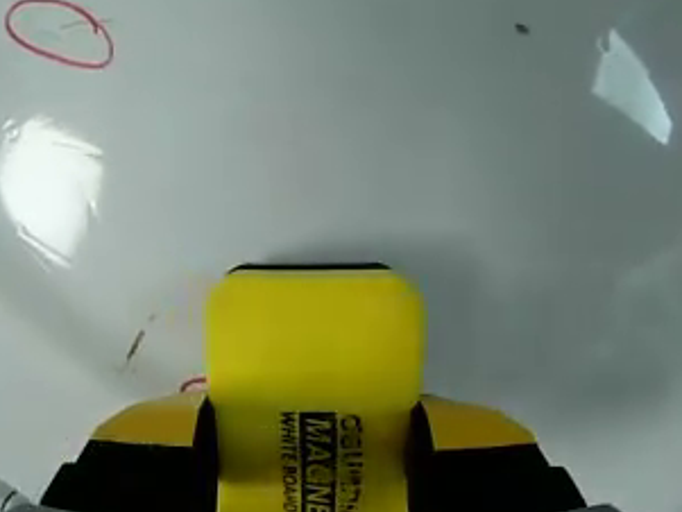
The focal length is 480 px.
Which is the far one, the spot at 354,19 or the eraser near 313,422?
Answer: the spot at 354,19
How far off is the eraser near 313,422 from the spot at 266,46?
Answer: 10.3 cm
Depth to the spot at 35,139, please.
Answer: 12.8 cm
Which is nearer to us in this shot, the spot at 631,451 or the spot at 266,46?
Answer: the spot at 266,46
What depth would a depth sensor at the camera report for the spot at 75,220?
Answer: 13.3 cm
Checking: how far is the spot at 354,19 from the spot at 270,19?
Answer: 2.5 cm
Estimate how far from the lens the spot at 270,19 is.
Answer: 12.8 cm
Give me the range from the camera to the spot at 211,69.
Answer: 12.9 cm
